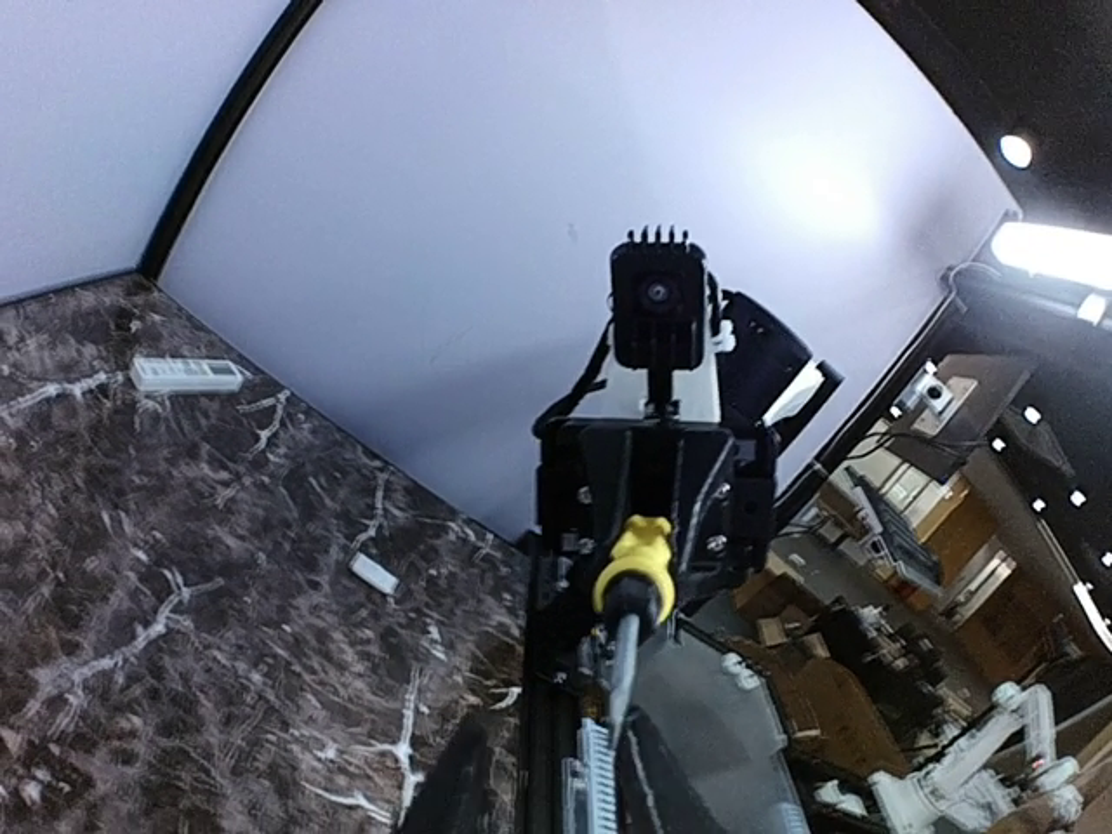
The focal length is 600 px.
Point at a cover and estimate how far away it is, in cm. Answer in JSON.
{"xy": [372, 574], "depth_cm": 58.7}
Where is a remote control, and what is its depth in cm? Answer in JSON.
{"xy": [186, 372], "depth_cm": 59.7}
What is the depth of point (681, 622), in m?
0.946
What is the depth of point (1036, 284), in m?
0.573
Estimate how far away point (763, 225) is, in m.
0.746
